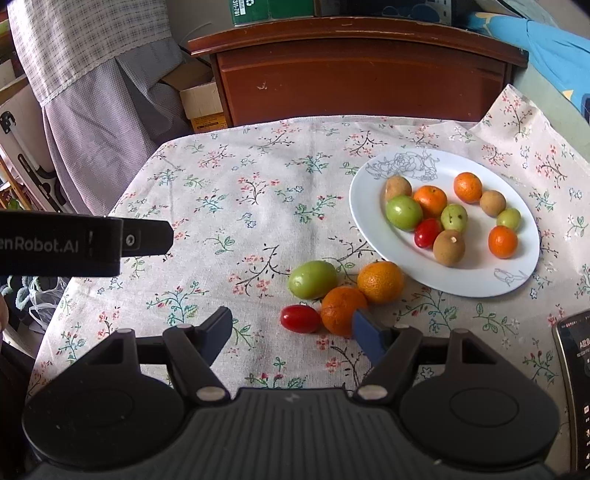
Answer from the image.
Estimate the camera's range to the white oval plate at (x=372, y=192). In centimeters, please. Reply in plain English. The distance between the lens and the white oval plate at (x=372, y=192) is 25.5 cm.
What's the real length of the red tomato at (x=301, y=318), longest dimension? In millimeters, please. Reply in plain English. The maximum extent of the red tomato at (x=301, y=318) is roughly 28 mm.
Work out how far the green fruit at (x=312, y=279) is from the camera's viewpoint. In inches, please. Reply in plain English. From where the picture was taken, the green fruit at (x=312, y=279) is about 7.5 in away.
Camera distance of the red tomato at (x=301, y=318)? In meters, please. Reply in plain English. Relative to the camera, the red tomato at (x=301, y=318) sits at a depth of 0.178 m.
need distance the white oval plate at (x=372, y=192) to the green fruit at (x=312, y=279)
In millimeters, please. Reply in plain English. As the crow flies, the white oval plate at (x=372, y=192) to the green fruit at (x=312, y=279) is 118 mm.
